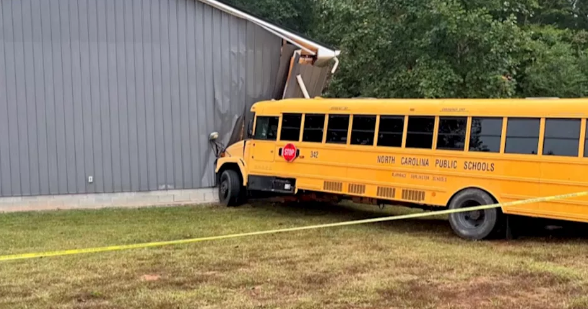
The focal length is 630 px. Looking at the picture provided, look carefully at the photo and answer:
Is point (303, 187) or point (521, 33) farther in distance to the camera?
point (521, 33)

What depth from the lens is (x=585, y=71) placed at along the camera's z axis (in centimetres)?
2410

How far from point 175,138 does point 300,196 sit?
13.0ft

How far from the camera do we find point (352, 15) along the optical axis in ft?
57.8

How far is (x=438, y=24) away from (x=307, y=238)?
24.0ft

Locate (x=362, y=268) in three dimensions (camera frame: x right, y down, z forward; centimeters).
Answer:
(85, 141, 781)

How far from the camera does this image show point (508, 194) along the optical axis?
31.8ft

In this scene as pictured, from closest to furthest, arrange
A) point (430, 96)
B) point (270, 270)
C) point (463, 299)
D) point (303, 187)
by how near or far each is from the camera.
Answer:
point (463, 299) → point (270, 270) → point (303, 187) → point (430, 96)

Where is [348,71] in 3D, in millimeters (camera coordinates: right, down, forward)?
(1828, -2771, 20793)

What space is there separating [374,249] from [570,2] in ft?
90.7

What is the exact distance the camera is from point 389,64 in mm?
17584

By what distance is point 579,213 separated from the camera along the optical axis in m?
8.96

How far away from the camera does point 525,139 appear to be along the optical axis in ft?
31.5

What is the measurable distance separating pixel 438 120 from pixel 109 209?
7935mm

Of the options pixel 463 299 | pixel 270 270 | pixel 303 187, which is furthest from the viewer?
pixel 303 187

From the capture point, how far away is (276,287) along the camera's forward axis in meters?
6.97

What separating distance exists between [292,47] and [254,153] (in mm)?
3654

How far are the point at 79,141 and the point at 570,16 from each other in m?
26.5

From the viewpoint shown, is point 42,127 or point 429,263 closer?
point 429,263

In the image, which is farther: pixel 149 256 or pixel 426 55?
pixel 426 55

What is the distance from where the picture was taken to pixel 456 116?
409 inches

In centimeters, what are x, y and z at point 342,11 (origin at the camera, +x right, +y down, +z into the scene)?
(136, -404, 1767)

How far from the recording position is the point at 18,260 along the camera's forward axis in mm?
8609
